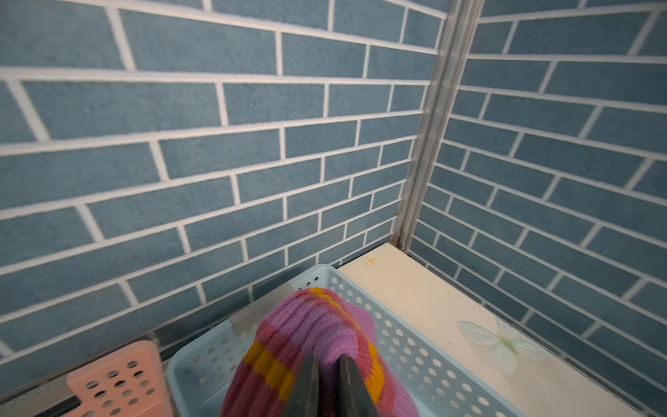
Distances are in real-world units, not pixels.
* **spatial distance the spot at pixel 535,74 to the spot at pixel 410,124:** 16.9 centimeters
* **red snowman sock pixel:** not visible
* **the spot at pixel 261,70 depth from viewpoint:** 23.2 centimeters
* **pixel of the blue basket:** 397,346
